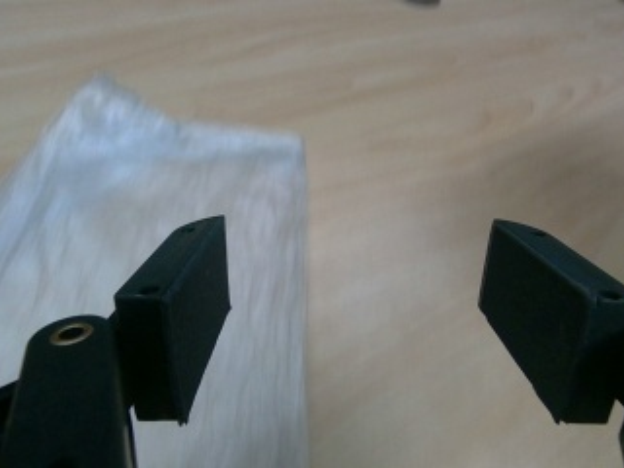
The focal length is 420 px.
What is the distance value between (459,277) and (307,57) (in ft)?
0.62

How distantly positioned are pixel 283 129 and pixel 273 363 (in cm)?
13.8

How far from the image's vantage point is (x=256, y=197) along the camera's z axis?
211 millimetres

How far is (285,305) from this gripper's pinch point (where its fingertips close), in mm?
71

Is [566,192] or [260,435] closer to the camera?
[260,435]

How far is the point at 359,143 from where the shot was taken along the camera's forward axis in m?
0.25

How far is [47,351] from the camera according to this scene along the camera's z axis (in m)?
0.06

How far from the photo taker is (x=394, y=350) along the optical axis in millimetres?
171

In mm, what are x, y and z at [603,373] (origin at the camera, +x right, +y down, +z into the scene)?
(49, 24, 70)

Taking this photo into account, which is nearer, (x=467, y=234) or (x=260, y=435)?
(x=260, y=435)

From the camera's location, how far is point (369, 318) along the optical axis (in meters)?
0.18

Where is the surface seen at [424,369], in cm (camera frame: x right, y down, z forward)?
(4.5, 5.4, 16.7)

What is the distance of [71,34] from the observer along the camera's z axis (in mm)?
279

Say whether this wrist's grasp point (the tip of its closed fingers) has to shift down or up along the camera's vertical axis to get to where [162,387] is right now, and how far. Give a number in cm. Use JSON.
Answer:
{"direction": "down", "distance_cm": 1.8}

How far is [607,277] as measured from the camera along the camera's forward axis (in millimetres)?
74

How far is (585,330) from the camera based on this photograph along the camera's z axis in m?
0.07

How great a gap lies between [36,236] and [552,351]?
19.4 cm

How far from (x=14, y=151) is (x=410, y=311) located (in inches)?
8.08

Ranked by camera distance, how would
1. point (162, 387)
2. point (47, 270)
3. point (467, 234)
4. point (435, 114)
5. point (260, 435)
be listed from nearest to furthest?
point (162, 387)
point (260, 435)
point (47, 270)
point (467, 234)
point (435, 114)

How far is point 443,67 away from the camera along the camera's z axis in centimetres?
31.4

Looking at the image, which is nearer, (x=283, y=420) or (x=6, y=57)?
(x=283, y=420)

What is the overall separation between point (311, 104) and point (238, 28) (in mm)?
99

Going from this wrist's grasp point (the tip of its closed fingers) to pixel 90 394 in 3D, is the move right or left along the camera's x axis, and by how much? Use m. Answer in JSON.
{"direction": "left", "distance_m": 0.040}

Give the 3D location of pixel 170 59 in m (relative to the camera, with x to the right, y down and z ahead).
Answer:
(-0.092, -0.113, 0.275)

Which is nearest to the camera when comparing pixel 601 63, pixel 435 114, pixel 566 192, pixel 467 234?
pixel 467 234

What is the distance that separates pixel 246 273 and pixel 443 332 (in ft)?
0.29

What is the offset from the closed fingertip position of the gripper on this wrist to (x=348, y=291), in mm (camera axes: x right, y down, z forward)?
(5, 18, 71)
